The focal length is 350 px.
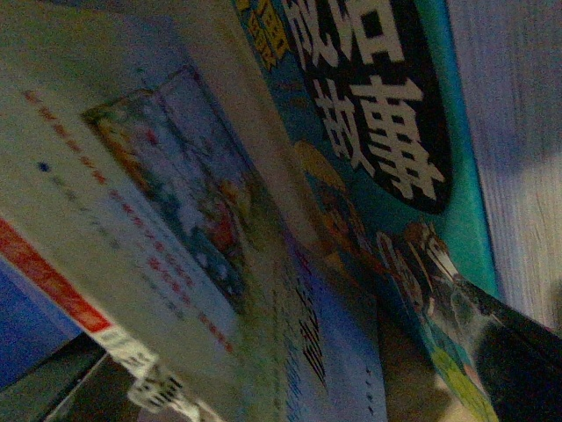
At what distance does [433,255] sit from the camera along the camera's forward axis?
4.54 inches

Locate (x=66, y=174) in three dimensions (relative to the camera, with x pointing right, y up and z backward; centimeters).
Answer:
(-3.9, 0.8, -6.3)

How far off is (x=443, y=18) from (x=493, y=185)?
0.041 meters

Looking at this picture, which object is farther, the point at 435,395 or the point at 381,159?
the point at 435,395

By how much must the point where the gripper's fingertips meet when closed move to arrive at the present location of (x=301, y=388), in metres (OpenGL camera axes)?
(-0.002, -0.032, -0.007)

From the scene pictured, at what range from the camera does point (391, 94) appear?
0.299 ft

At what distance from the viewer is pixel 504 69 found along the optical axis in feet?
0.247

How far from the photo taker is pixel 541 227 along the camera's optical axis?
96mm

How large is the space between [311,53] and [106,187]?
90mm

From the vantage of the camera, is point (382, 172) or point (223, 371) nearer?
point (223, 371)

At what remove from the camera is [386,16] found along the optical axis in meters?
0.077

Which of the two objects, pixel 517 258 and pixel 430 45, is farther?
pixel 517 258

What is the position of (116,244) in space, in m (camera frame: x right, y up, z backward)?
(-0.031, -0.005, -0.066)

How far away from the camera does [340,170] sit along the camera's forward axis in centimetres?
16.4

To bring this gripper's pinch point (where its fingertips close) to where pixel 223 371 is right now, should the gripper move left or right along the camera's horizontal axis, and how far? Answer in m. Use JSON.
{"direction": "left", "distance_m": 0.021}

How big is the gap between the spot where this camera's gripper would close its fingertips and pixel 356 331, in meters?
0.112

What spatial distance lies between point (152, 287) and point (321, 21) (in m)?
0.090

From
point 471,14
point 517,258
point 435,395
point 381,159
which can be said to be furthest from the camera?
point 435,395

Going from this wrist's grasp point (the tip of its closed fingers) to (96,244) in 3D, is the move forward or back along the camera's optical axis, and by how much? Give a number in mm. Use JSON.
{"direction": "back", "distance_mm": 39}

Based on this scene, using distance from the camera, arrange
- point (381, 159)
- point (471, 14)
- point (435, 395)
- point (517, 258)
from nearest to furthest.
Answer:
point (471, 14)
point (517, 258)
point (381, 159)
point (435, 395)

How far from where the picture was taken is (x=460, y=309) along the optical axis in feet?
0.327

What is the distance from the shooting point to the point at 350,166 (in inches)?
5.79

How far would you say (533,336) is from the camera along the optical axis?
0.075m

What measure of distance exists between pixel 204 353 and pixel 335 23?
0.302ft

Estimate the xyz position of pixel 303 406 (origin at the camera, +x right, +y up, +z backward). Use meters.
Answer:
(0.007, -0.056, -0.102)

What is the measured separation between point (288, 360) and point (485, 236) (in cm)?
6.6

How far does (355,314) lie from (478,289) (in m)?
0.126
